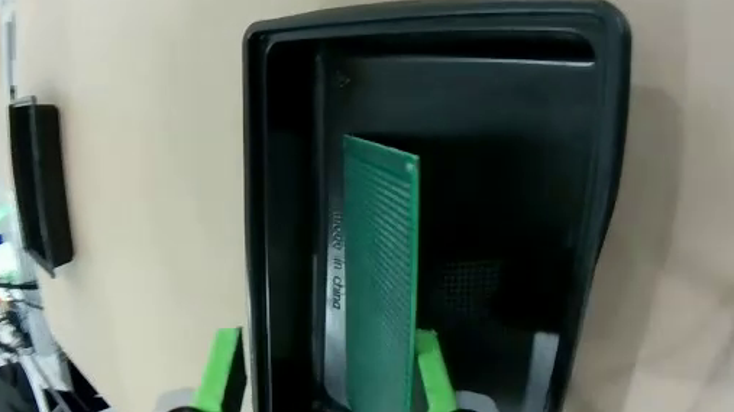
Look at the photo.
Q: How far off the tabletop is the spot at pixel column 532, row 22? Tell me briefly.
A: Its height is 2.7 cm.
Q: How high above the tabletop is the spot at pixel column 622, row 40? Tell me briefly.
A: Its height is 2.9 cm.
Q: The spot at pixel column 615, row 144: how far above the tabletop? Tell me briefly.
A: Its height is 2.9 cm.
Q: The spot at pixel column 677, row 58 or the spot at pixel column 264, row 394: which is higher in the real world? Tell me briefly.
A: The spot at pixel column 264, row 394 is higher.
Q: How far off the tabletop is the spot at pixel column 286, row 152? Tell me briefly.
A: Its height is 1.8 cm.
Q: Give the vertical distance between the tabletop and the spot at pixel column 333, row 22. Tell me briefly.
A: Its height is 3.0 cm.
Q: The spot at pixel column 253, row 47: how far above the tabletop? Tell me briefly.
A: It's 3.0 cm up.
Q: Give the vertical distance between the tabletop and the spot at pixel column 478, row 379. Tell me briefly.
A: Its height is 0.0 cm.
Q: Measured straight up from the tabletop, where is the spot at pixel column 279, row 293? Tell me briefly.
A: It's 2.3 cm up.
